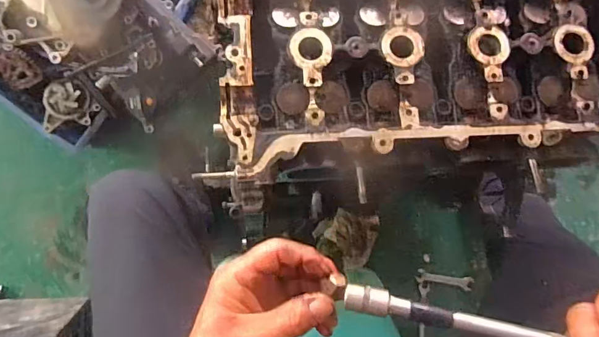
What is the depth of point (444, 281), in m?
0.965
